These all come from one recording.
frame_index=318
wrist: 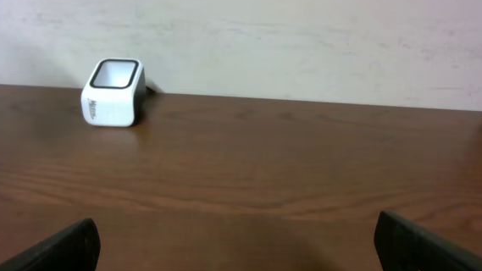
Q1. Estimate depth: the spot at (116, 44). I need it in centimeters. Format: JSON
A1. {"answer_cm": 56.0}

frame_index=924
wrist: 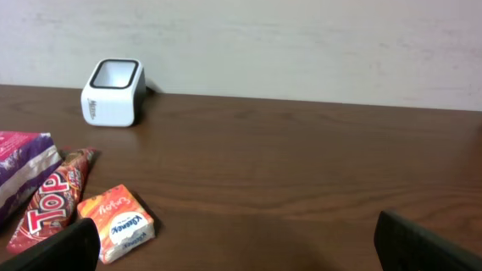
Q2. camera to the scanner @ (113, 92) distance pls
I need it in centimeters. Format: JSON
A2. {"answer_cm": 44.8}

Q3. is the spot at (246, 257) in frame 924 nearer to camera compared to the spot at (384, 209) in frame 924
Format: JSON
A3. {"answer": true}

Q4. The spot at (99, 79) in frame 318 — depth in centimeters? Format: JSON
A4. {"answer_cm": 47.0}

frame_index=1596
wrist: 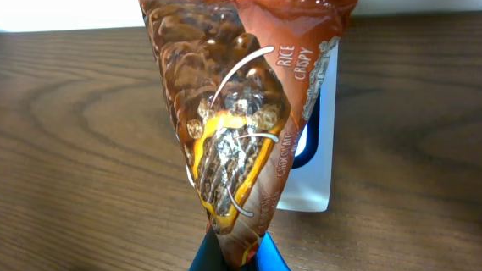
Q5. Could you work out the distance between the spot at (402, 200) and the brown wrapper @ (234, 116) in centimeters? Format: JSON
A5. {"answer_cm": 17.7}

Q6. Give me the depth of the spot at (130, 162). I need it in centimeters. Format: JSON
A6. {"answer_cm": 25.6}

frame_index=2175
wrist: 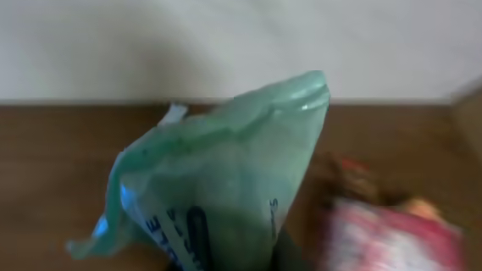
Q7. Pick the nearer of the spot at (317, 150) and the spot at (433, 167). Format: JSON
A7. {"answer": "spot at (317, 150)"}

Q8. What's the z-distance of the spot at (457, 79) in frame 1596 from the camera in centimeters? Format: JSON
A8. {"answer_cm": 20.2}

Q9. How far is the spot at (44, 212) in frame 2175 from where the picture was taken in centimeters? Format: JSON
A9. {"answer_cm": 22.0}

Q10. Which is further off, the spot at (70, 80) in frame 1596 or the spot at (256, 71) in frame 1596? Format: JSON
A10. {"answer": "spot at (70, 80) in frame 1596"}

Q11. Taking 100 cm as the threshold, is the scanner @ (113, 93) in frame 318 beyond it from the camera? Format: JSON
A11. {"answer": false}

